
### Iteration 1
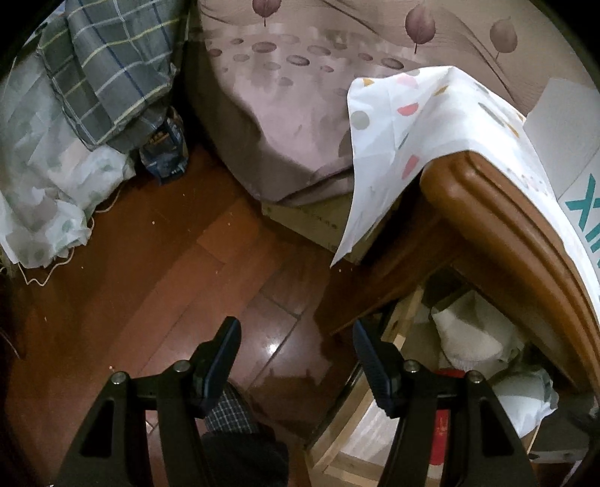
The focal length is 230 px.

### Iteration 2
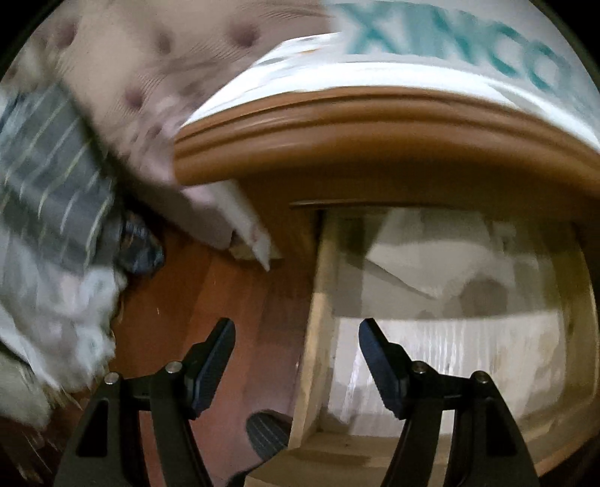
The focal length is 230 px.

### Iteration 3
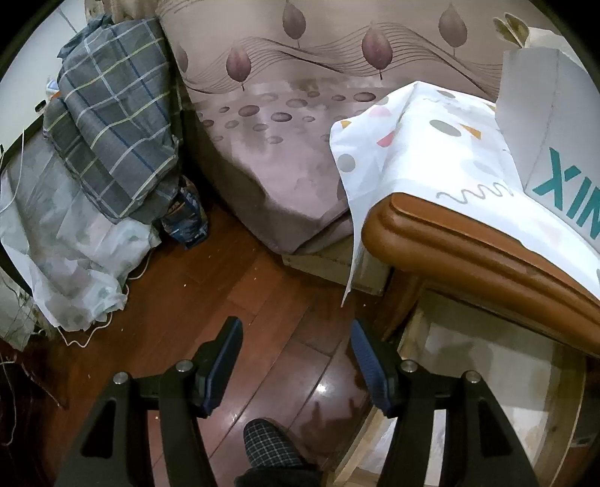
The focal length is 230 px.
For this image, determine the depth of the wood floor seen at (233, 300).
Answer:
About 643 mm
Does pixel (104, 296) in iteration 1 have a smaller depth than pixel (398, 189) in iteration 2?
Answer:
No
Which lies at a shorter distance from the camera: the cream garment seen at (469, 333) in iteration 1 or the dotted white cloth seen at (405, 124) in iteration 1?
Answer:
The cream garment
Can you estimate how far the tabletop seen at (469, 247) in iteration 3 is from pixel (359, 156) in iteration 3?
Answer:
About 314 mm
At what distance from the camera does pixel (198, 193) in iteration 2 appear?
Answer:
About 473 mm
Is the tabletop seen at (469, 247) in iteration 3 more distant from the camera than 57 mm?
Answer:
Yes
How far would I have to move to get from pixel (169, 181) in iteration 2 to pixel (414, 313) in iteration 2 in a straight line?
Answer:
About 559 mm
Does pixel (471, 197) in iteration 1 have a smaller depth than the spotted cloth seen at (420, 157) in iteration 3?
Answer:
Yes
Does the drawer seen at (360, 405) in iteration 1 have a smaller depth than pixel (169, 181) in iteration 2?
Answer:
Yes
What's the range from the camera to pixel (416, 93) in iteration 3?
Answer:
About 224 mm
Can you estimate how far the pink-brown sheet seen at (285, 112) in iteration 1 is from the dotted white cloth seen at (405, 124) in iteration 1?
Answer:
About 233 mm
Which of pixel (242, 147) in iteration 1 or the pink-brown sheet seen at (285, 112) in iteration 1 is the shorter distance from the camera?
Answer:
The pink-brown sheet seen at (285, 112) in iteration 1
